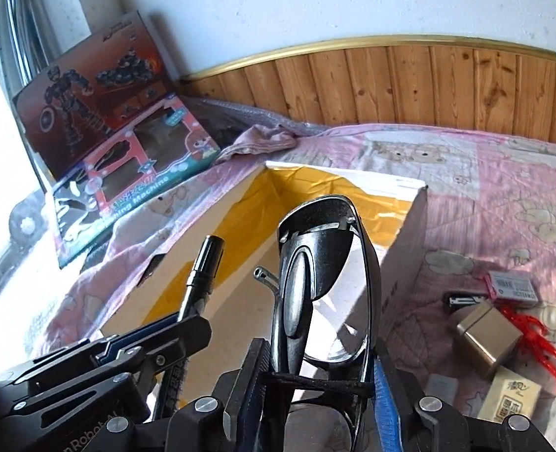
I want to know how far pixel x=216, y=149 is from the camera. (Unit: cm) The camera is 69.6 cm from pixel x=216, y=149.
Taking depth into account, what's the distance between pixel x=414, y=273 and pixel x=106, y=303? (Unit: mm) It's about 520 mm.
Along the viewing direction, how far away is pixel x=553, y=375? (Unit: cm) That's 17.9 cm.
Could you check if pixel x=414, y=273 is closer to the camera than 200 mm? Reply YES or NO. NO
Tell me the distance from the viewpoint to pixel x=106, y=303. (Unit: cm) That's 49.4 cm.
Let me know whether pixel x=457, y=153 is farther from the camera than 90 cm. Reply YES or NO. NO
